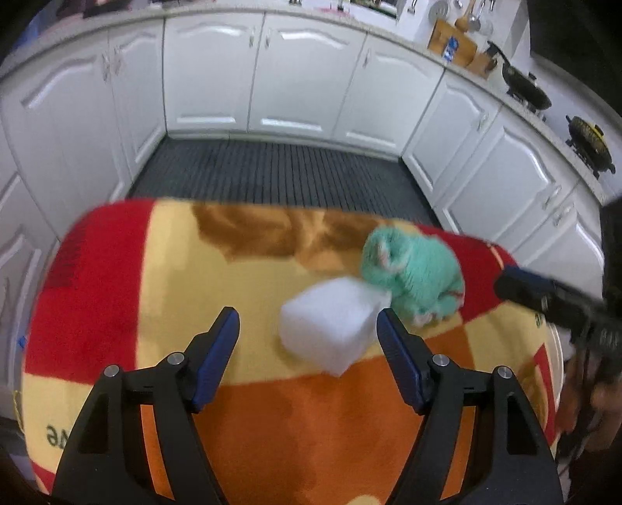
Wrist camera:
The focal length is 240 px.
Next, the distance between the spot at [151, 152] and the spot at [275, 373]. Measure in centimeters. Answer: 118.1 centimeters
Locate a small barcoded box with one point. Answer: not in the image
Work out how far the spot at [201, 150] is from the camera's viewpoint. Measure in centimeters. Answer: 103.7 centimeters
